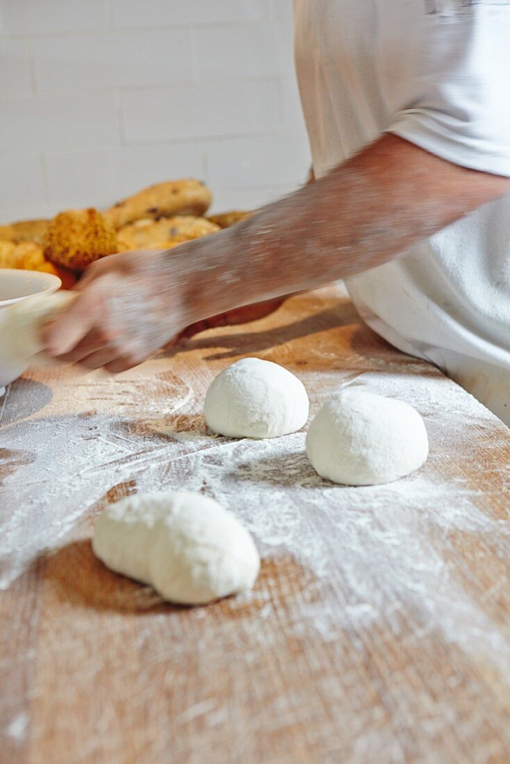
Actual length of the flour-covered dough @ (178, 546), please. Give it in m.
about 0.106 m

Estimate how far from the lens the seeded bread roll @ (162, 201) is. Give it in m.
about 1.533 m

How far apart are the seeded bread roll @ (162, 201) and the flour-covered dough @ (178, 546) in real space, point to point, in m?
about 0.892 m

